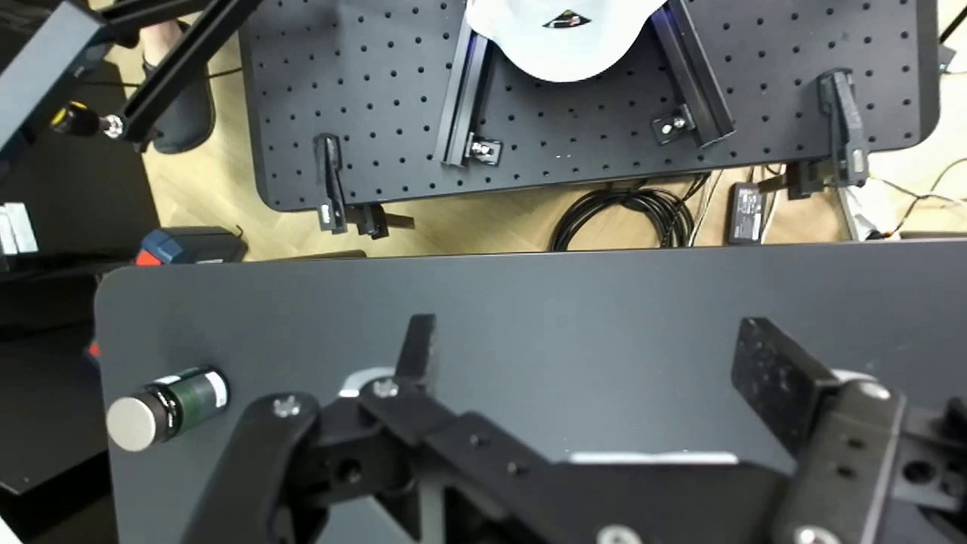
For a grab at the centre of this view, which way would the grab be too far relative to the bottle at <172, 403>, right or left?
right

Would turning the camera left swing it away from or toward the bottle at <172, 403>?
toward

